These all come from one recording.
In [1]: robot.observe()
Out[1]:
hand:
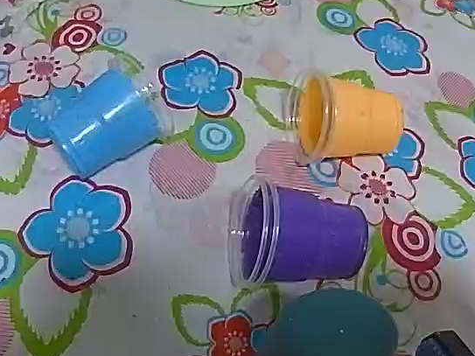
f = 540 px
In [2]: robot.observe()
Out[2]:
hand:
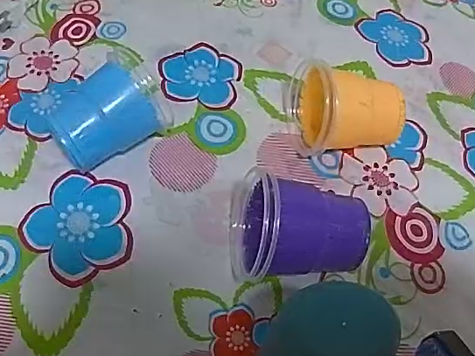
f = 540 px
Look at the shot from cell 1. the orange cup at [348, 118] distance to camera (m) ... 0.395
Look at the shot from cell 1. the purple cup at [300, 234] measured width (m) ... 0.061
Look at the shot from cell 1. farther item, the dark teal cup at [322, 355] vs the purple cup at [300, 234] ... purple cup
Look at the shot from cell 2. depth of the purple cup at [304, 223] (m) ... 0.326
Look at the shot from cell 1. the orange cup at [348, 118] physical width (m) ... 0.062
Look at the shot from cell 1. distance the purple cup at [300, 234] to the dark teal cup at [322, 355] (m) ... 0.102
